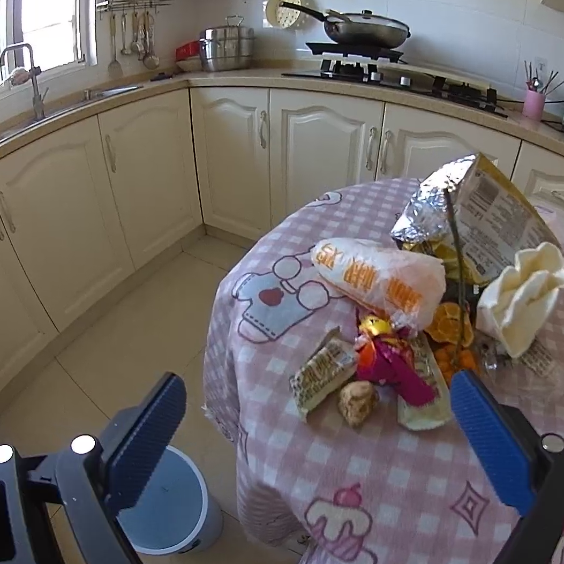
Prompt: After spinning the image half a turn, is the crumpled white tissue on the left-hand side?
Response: Yes

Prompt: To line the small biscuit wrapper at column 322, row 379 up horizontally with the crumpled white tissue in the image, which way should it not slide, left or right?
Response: Left

